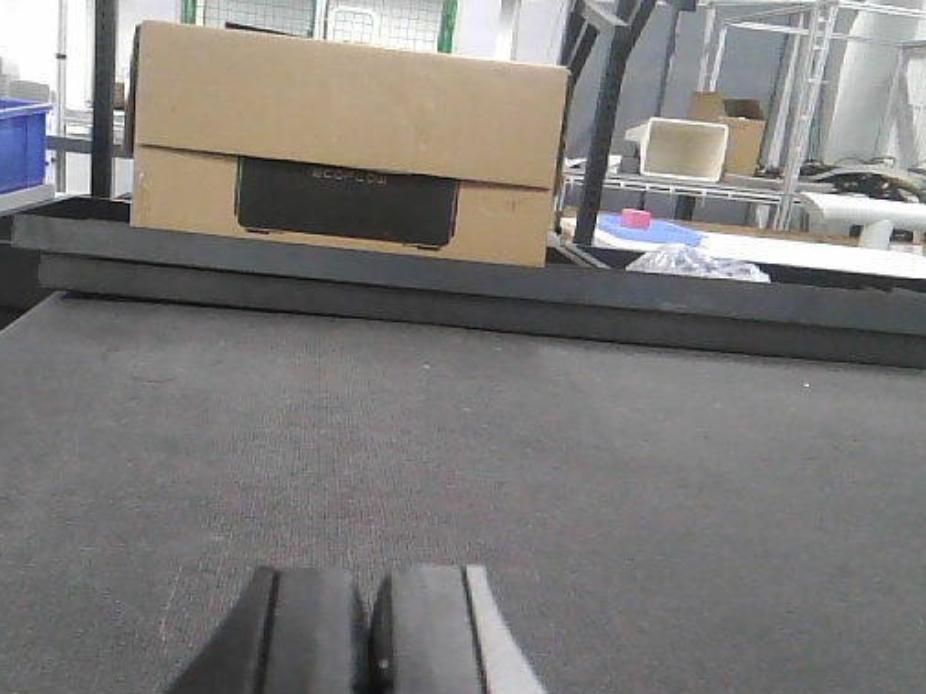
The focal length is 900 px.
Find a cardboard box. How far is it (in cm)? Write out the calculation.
Location: (290, 140)
Endpoints: (131, 122), (554, 166)
Size in the image = √((554 - 131)² + (166 - 122)²) = 425 px
Physical size ≈ 45.9 cm
Depth = focal length · physical size / size in the image = 900 · 45.9 / 425 = 97.2 cm
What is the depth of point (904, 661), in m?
0.446
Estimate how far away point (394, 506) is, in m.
0.557
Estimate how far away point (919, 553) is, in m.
0.565
